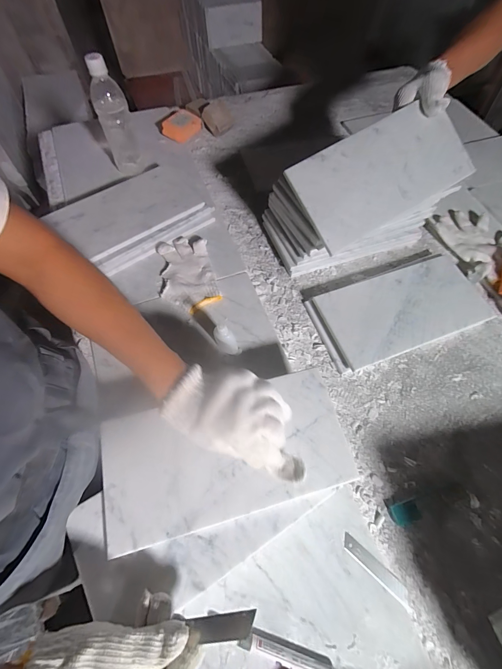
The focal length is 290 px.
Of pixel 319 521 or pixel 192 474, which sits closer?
pixel 192 474

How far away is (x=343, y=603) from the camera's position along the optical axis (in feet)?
1.202

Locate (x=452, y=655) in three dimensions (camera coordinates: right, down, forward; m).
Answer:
(0.248, 0.393, 0.359)

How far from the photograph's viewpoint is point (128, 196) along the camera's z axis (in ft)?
2.005

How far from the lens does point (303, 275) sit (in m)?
0.598

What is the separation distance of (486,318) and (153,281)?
0.627 m

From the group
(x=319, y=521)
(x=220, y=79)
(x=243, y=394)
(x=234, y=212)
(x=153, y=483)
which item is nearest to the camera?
(x=243, y=394)

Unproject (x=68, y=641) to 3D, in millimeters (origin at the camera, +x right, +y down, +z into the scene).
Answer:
(-154, 258, 246)

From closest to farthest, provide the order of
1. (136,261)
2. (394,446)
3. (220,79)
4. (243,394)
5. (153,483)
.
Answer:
(243,394), (153,483), (394,446), (136,261), (220,79)

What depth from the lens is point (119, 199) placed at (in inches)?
23.99

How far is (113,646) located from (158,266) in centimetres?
52.1

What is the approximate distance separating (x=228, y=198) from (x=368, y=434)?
576 mm

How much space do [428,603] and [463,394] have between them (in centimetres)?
30.6

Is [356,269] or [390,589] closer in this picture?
[390,589]

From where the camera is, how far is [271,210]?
592 millimetres

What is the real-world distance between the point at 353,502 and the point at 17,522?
399mm

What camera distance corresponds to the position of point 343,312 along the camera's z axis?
52.8cm

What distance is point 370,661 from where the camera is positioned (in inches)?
13.55

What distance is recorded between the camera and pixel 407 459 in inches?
17.80

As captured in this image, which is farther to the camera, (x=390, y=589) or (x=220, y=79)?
(x=220, y=79)

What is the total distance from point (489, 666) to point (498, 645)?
26mm

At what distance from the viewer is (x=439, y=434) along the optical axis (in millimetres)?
472

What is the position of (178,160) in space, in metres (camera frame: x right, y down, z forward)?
(-0.182, -0.436, 0.735)
